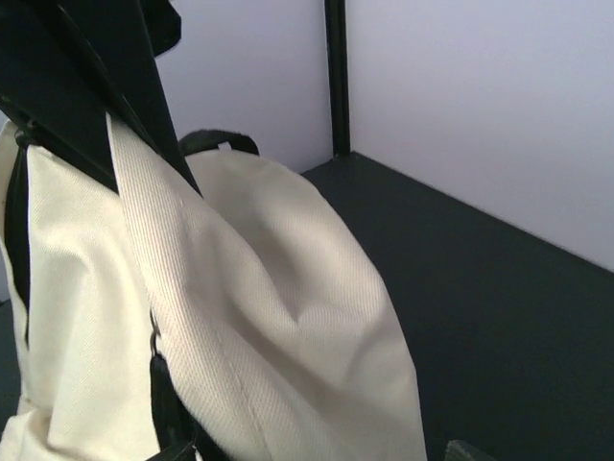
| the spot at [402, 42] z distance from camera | 28 in |
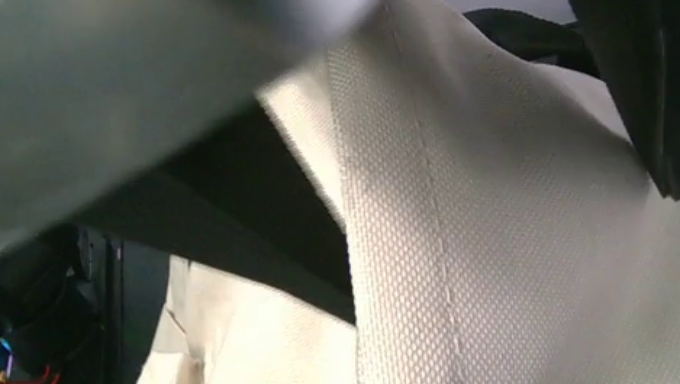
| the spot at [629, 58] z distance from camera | 4 in |
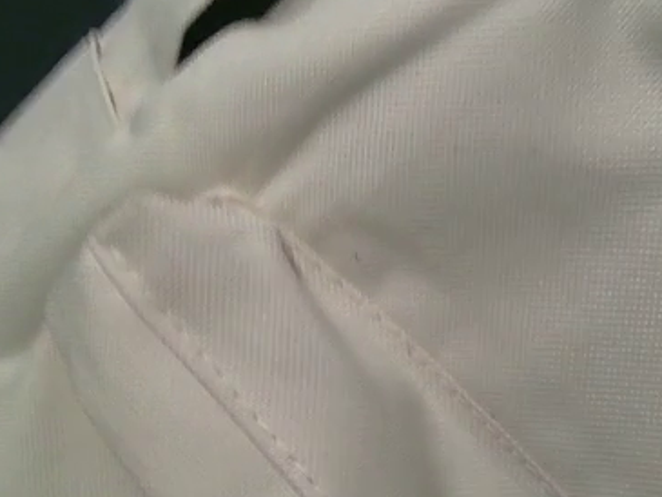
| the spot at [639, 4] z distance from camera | 6 in |
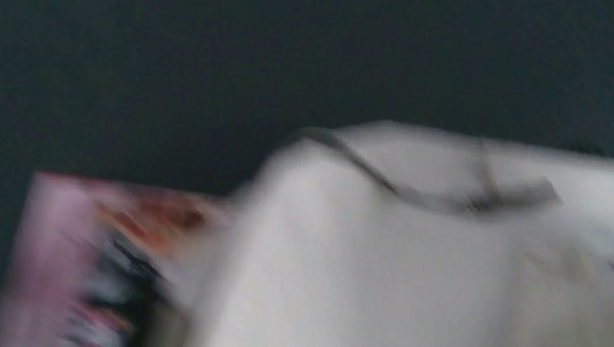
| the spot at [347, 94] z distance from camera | 15 in |
